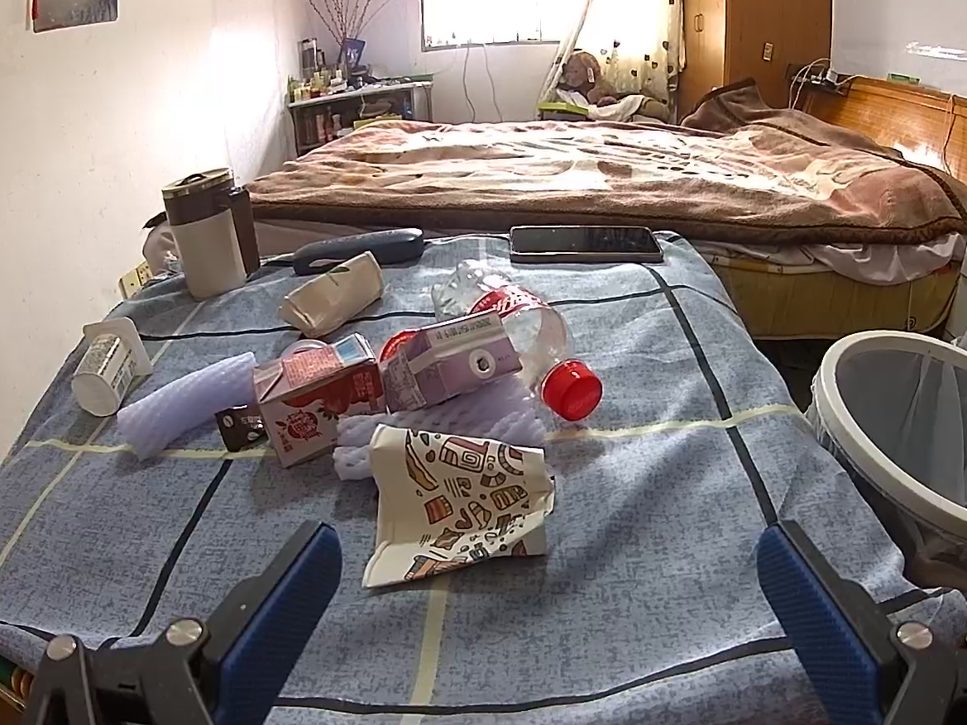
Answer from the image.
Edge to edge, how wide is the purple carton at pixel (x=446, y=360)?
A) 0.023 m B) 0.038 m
B
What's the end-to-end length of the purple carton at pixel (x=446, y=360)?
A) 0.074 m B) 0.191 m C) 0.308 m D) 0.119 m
A
